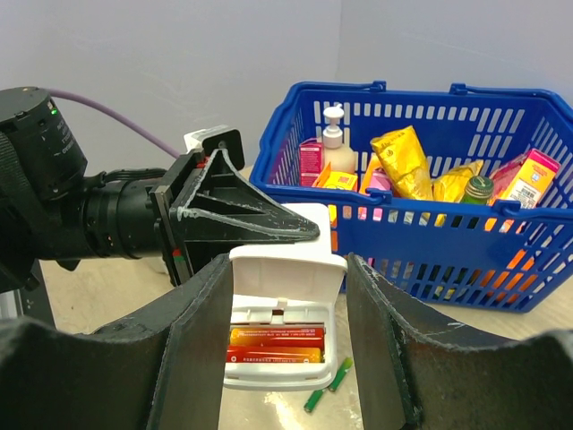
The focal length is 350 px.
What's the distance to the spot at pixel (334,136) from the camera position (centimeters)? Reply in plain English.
Along the camera's viewing axis, the spot at pixel (334,136) is 53.2 cm out.
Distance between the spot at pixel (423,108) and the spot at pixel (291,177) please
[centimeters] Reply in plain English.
The spot at pixel (423,108) and the spot at pixel (291,177) sit about 24.1 cm from each other.
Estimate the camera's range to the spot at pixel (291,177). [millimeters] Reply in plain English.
The estimated depth of the spot at pixel (291,177) from the camera is 501 mm.
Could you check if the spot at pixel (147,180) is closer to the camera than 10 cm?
no
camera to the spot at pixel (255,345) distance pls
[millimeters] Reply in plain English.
The distance from the camera to the spot at pixel (255,345) is 153 mm.
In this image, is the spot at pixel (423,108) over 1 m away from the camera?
no
